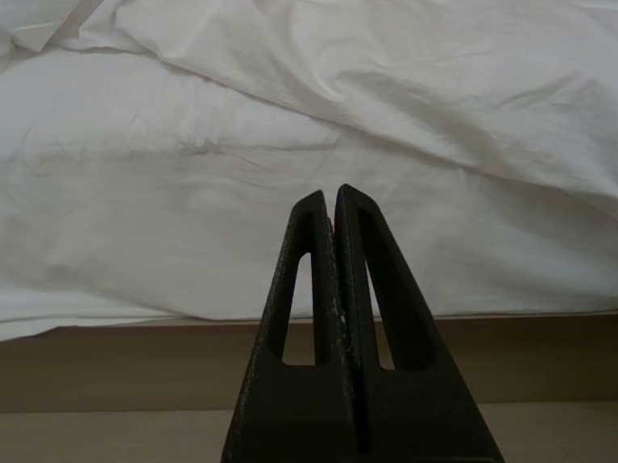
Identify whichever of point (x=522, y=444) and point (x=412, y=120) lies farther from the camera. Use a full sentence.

Between point (x=522, y=444) and point (x=412, y=120), the greater distance from the camera belongs to point (x=522, y=444).

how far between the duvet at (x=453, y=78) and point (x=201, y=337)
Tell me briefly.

distance from the duvet at (x=453, y=78) to point (x=201, y=337) is roughly 0.460m

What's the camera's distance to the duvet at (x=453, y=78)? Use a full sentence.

As far as I can tell, the duvet at (x=453, y=78) is 0.464m from the camera.

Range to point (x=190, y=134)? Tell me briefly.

Along the camera's viewing axis, point (x=190, y=134) is 0.496m out.

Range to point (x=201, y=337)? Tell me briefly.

Along the camera's viewing axis, point (x=201, y=337) is 0.710m out.

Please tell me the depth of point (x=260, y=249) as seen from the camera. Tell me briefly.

Point (x=260, y=249) lies at roughly 0.555m from the camera.

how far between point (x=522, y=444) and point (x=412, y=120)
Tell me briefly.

Measured point to point, point (x=522, y=444) and point (x=412, y=120) are 0.591m apart.

